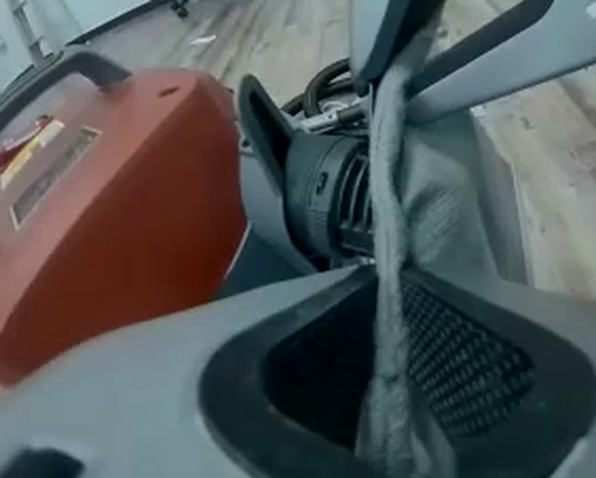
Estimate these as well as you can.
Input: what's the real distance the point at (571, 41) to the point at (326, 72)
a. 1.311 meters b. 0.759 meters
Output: b
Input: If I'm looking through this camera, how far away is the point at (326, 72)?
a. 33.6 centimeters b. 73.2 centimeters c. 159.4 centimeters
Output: b
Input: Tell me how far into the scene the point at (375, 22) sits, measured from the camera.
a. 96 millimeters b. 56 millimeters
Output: a
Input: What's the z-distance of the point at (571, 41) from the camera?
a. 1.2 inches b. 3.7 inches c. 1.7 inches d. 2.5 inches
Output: d
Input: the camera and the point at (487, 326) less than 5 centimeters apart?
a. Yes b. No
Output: b
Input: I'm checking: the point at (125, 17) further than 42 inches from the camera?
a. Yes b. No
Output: a
